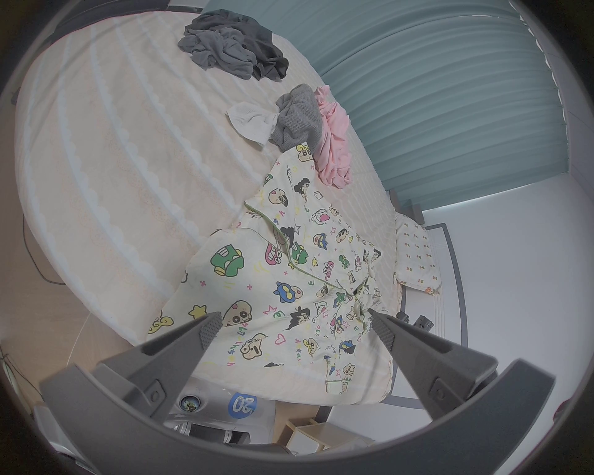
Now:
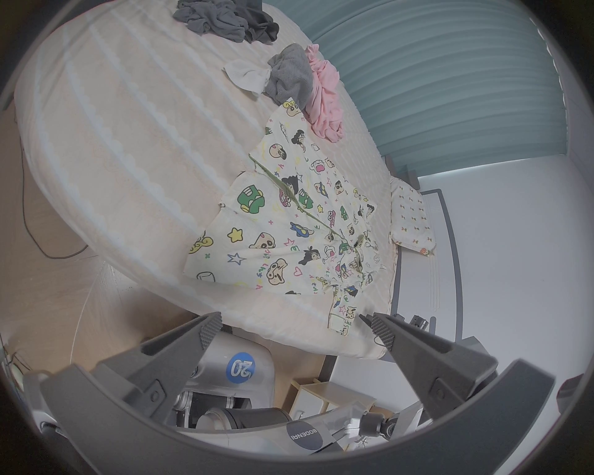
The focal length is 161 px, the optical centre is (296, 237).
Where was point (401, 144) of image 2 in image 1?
[405, 179]
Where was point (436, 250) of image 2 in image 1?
[442, 288]
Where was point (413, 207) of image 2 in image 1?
[418, 244]
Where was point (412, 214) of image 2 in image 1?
[417, 252]
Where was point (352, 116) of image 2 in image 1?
[359, 154]
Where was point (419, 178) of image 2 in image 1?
[423, 212]
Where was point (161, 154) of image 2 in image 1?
[151, 226]
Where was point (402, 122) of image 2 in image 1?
[406, 157]
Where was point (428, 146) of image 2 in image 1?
[433, 180]
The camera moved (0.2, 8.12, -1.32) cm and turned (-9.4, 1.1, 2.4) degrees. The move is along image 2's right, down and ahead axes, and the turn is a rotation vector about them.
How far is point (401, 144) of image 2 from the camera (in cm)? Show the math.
In image 1: (405, 179)
Lens distortion: too large to triangulate
Estimated depth ~ 130.1 cm
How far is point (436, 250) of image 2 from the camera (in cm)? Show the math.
In image 1: (442, 288)
Lens distortion: too large to triangulate
Estimated depth ~ 94.6 cm
